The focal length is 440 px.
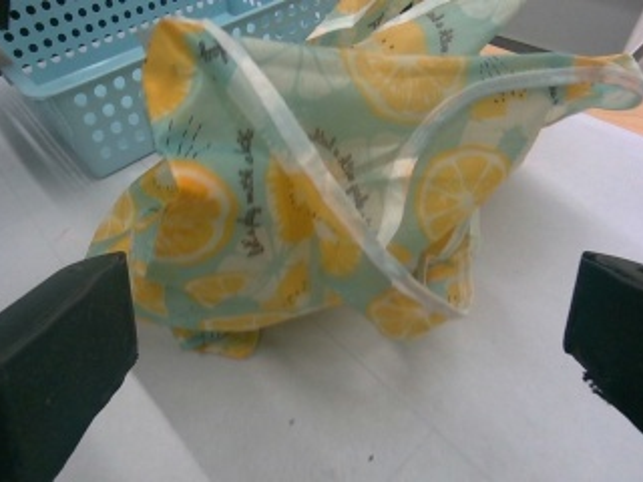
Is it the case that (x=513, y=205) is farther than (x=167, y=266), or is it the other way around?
(x=513, y=205)

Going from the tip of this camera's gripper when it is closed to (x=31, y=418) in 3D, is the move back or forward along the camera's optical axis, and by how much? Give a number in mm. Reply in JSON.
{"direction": "back", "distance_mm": 56}

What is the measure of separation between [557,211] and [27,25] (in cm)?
50.0

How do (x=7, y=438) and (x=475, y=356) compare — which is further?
(x=475, y=356)

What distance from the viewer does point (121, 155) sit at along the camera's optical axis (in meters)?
0.345

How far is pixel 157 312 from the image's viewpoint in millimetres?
196

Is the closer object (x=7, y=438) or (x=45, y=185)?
(x=7, y=438)

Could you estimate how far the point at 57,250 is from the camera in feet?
0.984

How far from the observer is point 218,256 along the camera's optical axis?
173 millimetres

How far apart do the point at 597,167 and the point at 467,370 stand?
0.202m

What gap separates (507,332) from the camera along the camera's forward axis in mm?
245

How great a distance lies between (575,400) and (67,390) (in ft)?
0.764

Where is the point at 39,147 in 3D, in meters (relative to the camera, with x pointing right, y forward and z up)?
(-0.252, 0.380, 0.084)

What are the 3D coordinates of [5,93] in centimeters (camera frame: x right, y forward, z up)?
(-33.2, 44.4, 15.5)

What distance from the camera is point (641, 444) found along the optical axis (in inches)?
8.13

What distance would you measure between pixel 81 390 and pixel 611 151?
0.385 m

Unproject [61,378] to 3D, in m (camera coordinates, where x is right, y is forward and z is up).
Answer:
(-0.039, 0.063, -0.020)

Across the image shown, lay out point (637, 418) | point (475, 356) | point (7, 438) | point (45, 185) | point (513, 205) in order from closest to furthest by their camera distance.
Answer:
point (7, 438) → point (637, 418) → point (475, 356) → point (513, 205) → point (45, 185)

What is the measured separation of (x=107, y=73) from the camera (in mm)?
297

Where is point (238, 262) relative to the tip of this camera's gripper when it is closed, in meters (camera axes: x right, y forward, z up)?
(-0.039, 0.063, -0.002)

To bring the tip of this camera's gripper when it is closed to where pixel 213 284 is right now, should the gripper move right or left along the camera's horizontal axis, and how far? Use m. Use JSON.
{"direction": "left", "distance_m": 0.051}

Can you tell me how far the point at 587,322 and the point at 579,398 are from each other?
0.545ft

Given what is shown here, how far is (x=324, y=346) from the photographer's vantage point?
0.789ft

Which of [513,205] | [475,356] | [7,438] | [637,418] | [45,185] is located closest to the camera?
[7,438]

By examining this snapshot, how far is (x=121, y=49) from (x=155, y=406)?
1.383 feet

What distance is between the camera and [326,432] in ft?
0.694

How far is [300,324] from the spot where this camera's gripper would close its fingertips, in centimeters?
14.6
